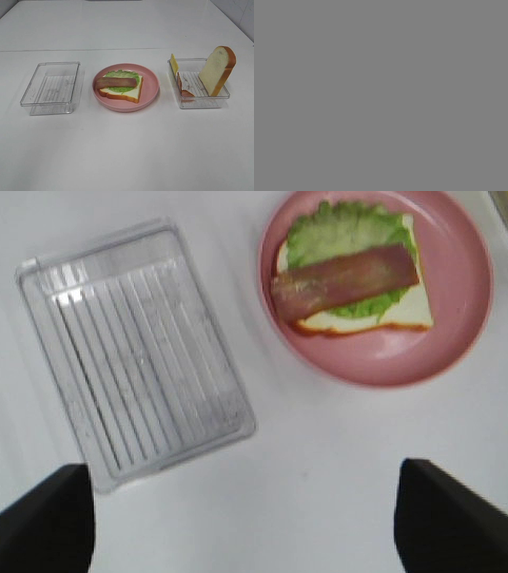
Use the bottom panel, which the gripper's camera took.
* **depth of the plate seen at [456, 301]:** 48 centimeters
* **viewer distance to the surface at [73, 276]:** 45 centimeters
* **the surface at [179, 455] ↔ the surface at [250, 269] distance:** 18 centimeters
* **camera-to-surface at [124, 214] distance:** 47 centimeters
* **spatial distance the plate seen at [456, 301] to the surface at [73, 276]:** 34 centimeters
